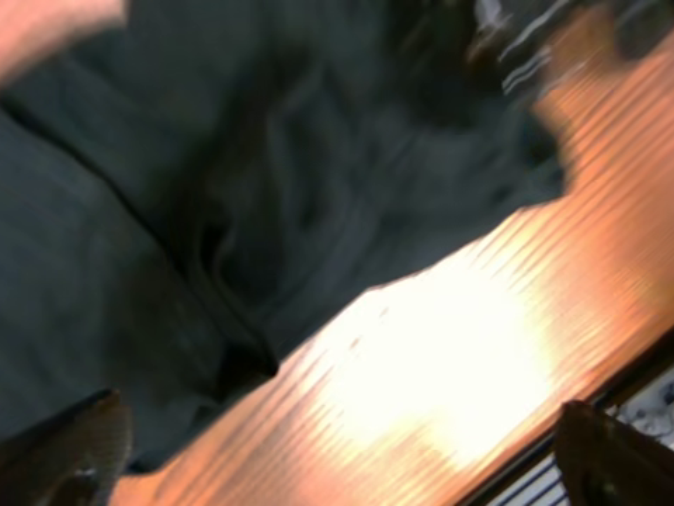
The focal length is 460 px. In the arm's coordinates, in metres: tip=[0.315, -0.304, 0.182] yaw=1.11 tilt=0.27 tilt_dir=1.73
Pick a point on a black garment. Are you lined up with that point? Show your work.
Black garment: at (242, 160)
Spot straight below the gripper: (276, 219)
Gap right in the image ≈ -0.018 m
Gap up in the image ≈ 0.034 m
Image right, in the arm's axes = (cos(yaw), sin(yaw)) = (cos(1.11), sin(1.11)) = (0.445, 0.896)
Image up, in the arm's axes = (-sin(yaw), cos(yaw)) = (-0.896, 0.445)
Move = gap right · image right + gap up · image up = -0.018 · (0.445, 0.896) + 0.034 · (-0.896, 0.445) = (-0.038, -0.001) m
Goal = tip + move = (0.315, -0.304) + (-0.038, -0.001) = (0.277, -0.305) m
Distance to move = √((-0.038)² + (-0.001)²) = 0.038 m
Lined up (within 0.02 m)? 0.038 ≥ 0.02, so no
